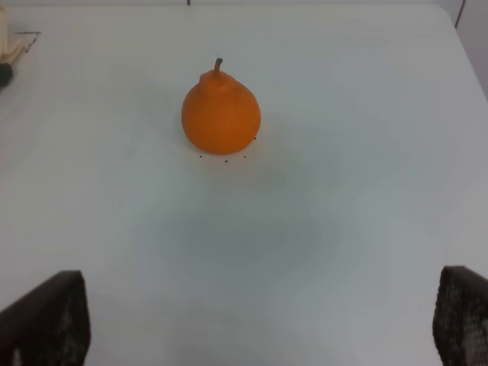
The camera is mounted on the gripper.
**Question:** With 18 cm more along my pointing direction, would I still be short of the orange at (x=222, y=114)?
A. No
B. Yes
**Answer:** B

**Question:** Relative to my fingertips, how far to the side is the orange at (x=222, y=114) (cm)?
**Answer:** Left by 1.5 cm.

